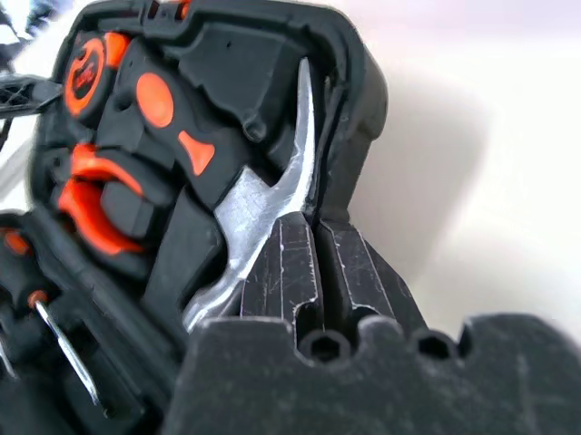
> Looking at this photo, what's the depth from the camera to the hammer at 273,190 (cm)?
approximately 11.2 cm
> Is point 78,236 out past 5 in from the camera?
yes
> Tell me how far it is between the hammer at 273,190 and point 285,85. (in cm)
approximately 3.7 cm
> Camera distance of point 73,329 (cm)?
approximately 14.4 cm
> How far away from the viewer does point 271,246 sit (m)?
approximately 0.077 m
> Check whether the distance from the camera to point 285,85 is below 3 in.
no
